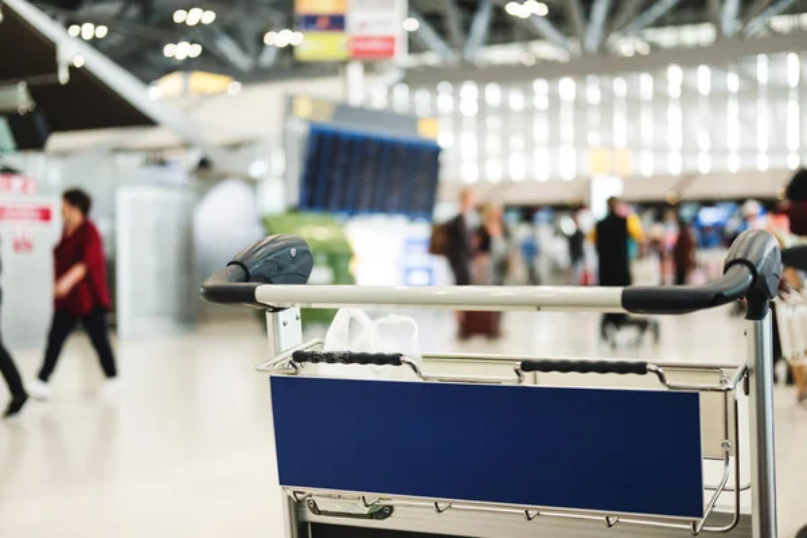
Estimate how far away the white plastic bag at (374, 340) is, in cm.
232.8
